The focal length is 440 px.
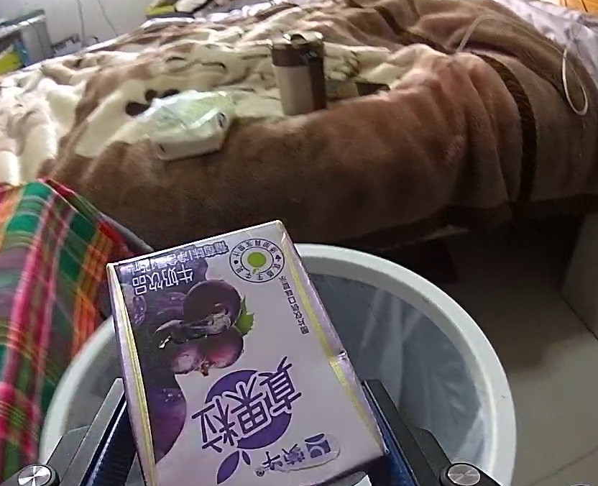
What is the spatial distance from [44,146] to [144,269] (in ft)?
2.324

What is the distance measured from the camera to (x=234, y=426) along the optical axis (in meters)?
0.086

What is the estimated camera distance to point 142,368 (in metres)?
0.093

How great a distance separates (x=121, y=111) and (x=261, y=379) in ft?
2.508

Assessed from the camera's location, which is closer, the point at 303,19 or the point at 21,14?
the point at 303,19

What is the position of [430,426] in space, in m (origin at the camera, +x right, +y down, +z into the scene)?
(0.088, 0.116, 0.261)

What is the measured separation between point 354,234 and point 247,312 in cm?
53.7

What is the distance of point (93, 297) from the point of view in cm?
43.5

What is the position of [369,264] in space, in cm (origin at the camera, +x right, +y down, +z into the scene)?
(4.4, 1.3, 27.2)

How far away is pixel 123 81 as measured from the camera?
2.603 ft

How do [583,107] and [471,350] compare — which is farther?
[583,107]

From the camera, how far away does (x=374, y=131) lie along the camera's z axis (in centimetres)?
60.0

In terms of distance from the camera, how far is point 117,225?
53.0cm

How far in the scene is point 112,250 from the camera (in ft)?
1.680

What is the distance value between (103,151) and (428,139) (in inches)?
18.91

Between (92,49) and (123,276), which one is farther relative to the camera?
(92,49)

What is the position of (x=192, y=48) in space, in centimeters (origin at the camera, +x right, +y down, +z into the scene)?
(-20.2, -39.5, 81.6)

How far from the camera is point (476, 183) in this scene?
2.116 feet

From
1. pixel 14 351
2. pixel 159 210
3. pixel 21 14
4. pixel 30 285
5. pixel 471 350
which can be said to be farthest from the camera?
pixel 21 14

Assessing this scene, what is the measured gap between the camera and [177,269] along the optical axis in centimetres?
11.1

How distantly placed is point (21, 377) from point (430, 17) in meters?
1.065

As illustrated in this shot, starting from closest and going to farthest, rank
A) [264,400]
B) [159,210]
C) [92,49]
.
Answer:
[264,400] → [159,210] → [92,49]

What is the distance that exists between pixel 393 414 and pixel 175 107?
0.582 m
